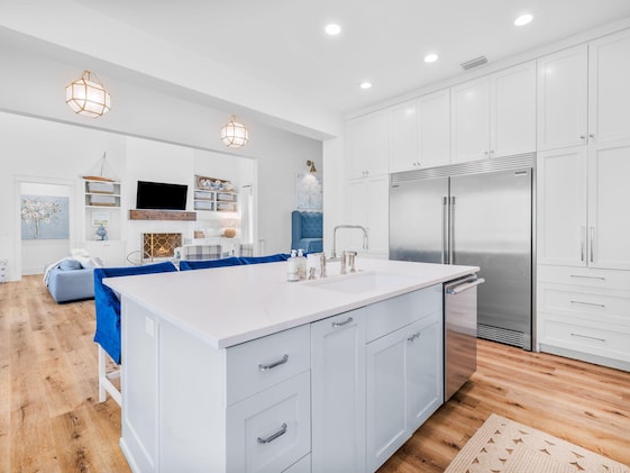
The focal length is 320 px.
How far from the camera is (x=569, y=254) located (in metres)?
2.67

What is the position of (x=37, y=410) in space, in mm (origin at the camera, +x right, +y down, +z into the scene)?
(-1743, 1096, 2093)

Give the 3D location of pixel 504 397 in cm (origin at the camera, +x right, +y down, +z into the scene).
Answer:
(126, 107, 210)

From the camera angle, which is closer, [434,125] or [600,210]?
[600,210]

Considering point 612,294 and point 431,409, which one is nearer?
point 431,409

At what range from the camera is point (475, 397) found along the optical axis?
2107 mm

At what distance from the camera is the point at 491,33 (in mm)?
2647

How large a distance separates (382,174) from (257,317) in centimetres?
334

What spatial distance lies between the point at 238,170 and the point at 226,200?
94 cm

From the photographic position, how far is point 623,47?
95.7 inches

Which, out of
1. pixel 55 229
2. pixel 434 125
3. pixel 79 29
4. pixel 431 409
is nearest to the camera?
pixel 431 409

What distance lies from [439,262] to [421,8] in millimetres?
2330

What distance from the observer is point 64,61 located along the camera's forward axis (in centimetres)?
255

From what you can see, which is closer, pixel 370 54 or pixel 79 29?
pixel 79 29

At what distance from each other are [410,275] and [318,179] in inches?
229

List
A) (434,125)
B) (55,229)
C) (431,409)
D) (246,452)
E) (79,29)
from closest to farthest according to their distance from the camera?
(246,452) → (431,409) → (79,29) → (434,125) → (55,229)

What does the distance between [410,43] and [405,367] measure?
8.82ft

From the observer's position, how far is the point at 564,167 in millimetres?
2689

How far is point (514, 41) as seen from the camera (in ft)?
9.01

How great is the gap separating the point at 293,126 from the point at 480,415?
3488mm

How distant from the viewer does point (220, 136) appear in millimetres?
4899

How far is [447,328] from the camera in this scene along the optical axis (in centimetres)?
189

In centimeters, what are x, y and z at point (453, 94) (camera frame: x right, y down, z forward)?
(148, -151, 340)
